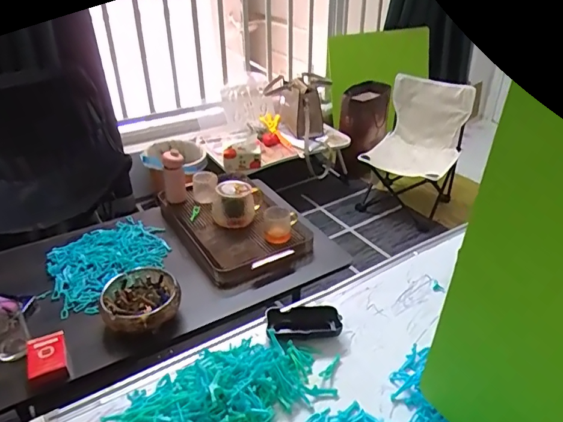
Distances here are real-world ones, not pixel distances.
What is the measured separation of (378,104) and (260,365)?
1.653m

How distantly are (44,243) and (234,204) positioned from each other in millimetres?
469

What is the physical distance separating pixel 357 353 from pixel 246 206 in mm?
471

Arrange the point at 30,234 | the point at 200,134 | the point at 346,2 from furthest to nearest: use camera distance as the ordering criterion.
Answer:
1. the point at 346,2
2. the point at 200,134
3. the point at 30,234

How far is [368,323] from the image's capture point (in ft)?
2.263

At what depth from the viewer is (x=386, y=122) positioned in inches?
82.18

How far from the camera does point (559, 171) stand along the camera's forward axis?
1.700 ft

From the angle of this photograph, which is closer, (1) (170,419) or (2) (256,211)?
(1) (170,419)

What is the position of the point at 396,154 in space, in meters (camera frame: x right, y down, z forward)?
(0.489, -0.240, 1.929)

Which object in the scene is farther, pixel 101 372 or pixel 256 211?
pixel 256 211

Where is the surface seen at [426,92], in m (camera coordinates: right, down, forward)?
(0.574, -0.469, 1.792)

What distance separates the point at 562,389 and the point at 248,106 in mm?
1704

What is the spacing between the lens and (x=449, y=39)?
94.77 inches

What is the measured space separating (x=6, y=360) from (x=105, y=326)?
0.575 ft

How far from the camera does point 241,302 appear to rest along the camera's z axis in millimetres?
883

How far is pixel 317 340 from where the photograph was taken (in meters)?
0.655

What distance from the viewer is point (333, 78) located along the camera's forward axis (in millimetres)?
2304

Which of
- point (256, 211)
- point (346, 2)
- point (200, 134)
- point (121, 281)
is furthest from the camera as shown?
point (346, 2)

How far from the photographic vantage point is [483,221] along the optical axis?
0.510m

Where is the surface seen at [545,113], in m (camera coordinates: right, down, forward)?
(0.297, -0.110, 0.508)

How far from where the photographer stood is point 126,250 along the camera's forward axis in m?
1.033

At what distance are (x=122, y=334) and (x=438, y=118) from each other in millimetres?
1538
